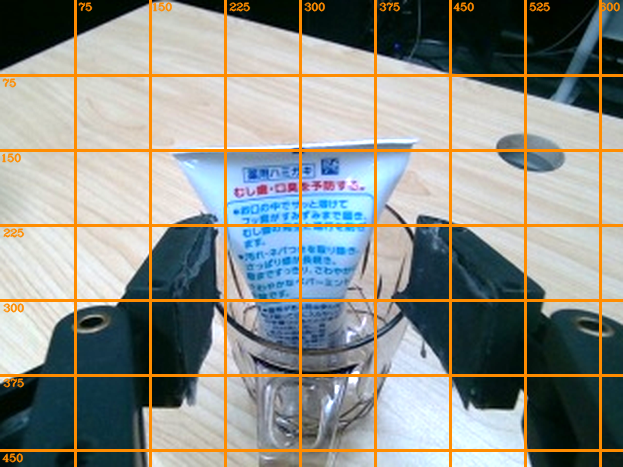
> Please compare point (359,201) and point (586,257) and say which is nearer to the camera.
point (359,201)
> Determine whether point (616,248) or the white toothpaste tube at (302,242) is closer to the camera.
white toothpaste tube at (302,242)
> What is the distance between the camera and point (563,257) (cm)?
27.7
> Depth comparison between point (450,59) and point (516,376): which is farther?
point (450,59)
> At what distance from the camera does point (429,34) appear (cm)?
179.0
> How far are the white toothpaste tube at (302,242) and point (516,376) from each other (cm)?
6.2
